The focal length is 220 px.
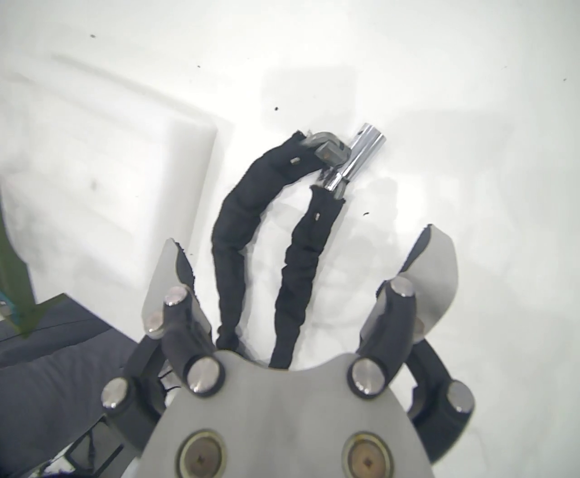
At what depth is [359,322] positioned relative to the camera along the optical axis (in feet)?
0.629

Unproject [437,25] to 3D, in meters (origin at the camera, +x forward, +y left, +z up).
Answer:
(0.119, -0.088, 0.122)

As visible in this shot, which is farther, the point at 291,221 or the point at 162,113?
the point at 291,221

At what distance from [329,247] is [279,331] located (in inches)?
3.64

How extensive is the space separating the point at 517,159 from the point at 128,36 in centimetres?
31.8

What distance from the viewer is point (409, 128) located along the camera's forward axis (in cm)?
14.0

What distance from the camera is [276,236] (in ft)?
0.631

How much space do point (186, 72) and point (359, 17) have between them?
136 mm

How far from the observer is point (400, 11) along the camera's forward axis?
0.122 m

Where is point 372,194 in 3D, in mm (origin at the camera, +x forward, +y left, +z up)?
(159, -61, 25)

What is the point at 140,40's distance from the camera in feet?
0.575

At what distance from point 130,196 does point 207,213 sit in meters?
0.078

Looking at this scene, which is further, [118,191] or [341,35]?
[118,191]

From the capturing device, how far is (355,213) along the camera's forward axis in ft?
0.545

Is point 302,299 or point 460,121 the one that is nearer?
point 460,121

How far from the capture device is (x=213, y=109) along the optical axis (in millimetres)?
174

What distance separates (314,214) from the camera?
0.515 ft
